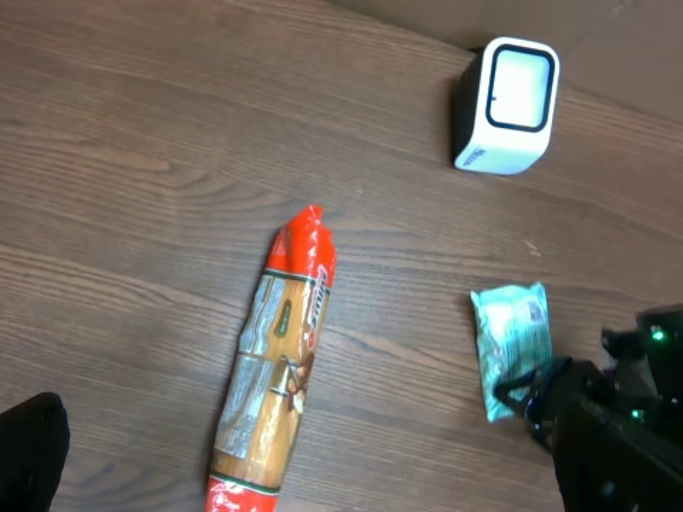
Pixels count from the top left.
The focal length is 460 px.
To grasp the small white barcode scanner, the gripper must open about 4.1 in.
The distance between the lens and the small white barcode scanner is 18.7 in.
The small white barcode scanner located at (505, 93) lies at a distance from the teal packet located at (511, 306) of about 8.7 in.
